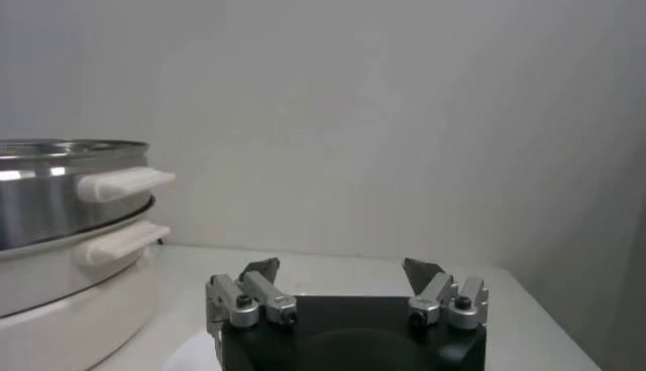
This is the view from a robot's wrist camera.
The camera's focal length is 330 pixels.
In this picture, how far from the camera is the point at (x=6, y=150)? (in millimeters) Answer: 452 mm.
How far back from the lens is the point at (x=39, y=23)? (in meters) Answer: 0.611 m.
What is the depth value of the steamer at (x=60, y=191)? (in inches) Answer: 11.1 in.
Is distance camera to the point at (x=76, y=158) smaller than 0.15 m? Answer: Nope.
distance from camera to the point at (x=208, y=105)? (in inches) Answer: 24.3 in.
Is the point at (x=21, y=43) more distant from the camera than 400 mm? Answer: Yep.
